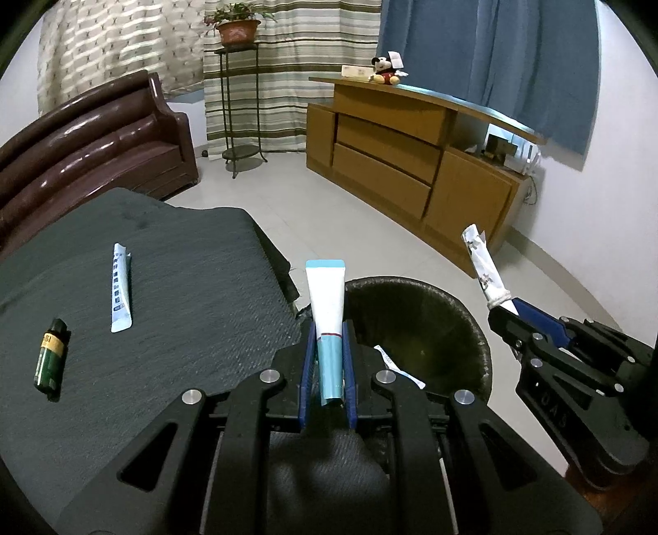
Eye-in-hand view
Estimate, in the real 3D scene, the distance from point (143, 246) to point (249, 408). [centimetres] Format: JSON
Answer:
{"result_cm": 23.6}
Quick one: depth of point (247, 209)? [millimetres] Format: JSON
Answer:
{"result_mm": 1348}
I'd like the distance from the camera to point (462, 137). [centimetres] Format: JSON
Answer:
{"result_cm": 86.7}
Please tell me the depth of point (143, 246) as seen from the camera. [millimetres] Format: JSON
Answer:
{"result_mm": 211}
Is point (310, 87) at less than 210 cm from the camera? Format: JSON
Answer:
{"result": true}
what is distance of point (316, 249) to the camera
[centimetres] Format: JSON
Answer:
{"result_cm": 113.0}
